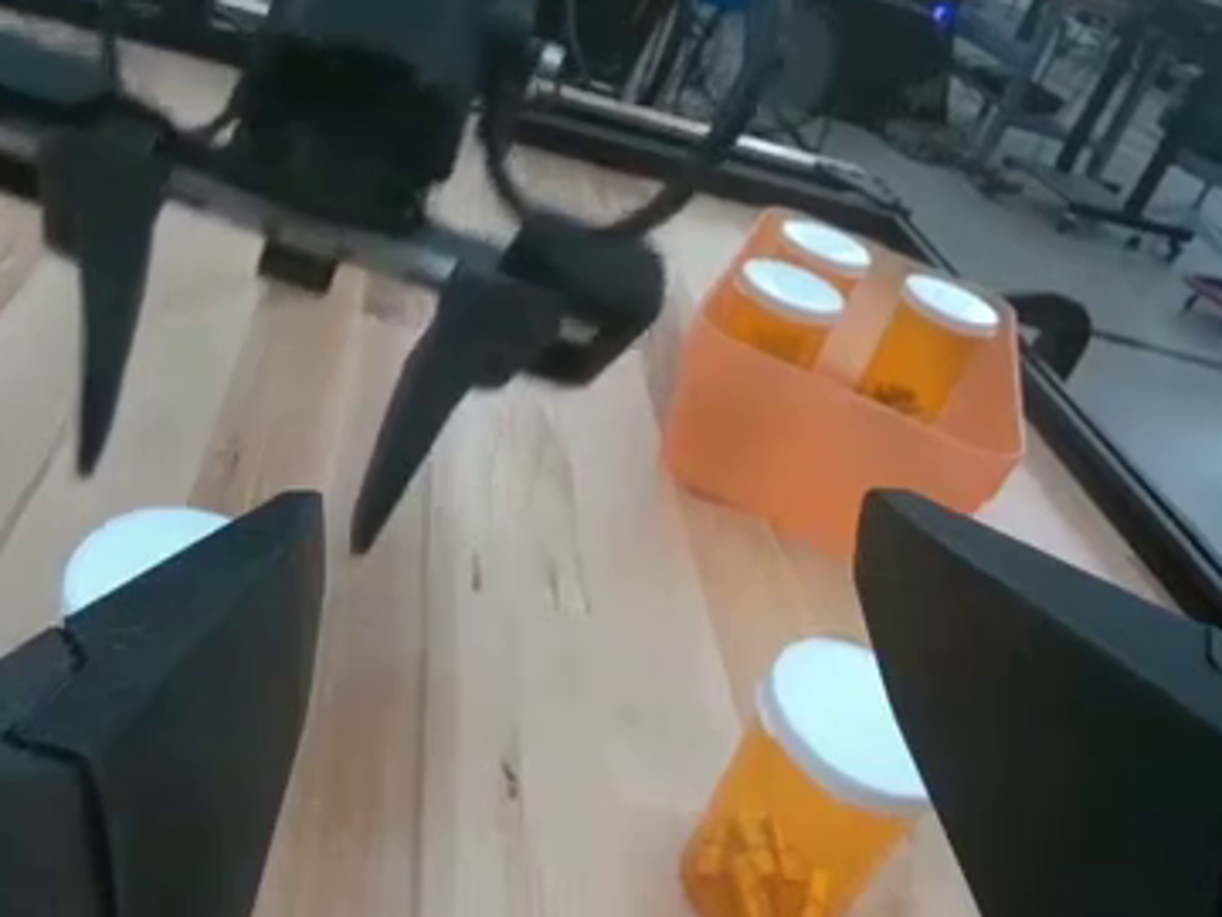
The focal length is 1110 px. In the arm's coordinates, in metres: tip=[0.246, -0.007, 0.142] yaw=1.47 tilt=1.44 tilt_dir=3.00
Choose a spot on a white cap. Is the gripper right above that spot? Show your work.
White cap: at (829, 721)
Spot straight below the gripper: below the picture
Offset right in the picture ≈ 0.102 m
Offset up in the picture ≈ 0.089 m
Picture right, in the arm's axes = (cos(yaw), sin(yaw)) = (cos(1.47), sin(1.47)) = (0.101, 0.995)
Picture up, in the arm's axes = (-sin(yaw), cos(yaw)) = (-0.995, 0.101)
Move = offset right × picture right + offset up × picture up = 0.102 × (0.101, 0.995) + 0.089 × (-0.995, 0.101) = (-0.078, 0.110) m
Target = tip + move = (0.246, -0.007) + (-0.078, 0.110) = (0.168, 0.103) m
Distance to move = √((-0.078)² + 0.110²) = 0.135 m
Lined up (within 0.02 m)? 0.135 ≥ 0.02, so no
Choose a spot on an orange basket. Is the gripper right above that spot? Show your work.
Orange basket: at (782, 443)
Spot straight below the gripper: below the picture
Offset right in the picture ≈ 0.148 m
Offset up in the picture ≈ 0.263 m
Picture right, in the arm's axes = (cos(yaw), sin(yaw)) = (cos(1.47), sin(1.47)) = (0.101, 0.995)
Picture up, in the arm's axes = (-sin(yaw), cos(yaw)) = (-0.995, 0.101)
Move = offset right × picture right + offset up × picture up = 0.148 × (0.101, 0.995) + 0.263 × (-0.995, 0.101) = (-0.247, 0.174) m
Target = tip + move = (0.246, -0.007) + (-0.247, 0.174) = (-0.001, 0.167) m
Distance to move = √((-0.247)² + 0.174²) = 0.302 m
Lined up (within 0.02 m)? 0.302 ≥ 0.02, so no
